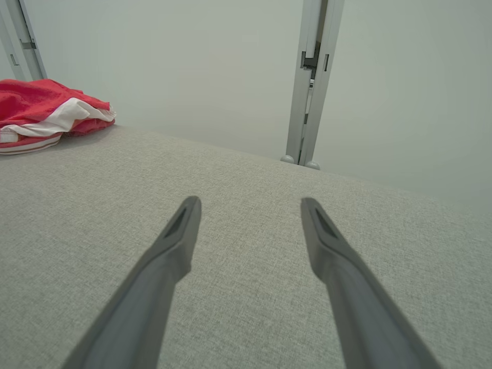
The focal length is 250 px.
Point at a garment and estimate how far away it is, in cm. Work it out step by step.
Position in the image: (26, 115)
Edge pixels: (35, 80), (35, 150)
Size in pixels = 150 − 80 = 70 px
True size ≈ 10.7 cm
Depth = focal length × true size ÷ size in pixels = 250 × 10.7 ÷ 70 = 38.2 cm
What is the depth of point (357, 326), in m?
0.060
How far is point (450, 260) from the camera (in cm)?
23.2
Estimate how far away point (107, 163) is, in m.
0.368
